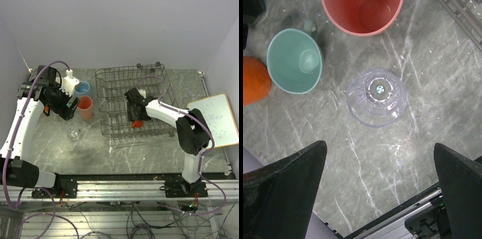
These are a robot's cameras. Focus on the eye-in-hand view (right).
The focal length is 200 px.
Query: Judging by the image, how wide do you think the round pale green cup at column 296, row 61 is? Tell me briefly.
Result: Looks like 88 millimeters.
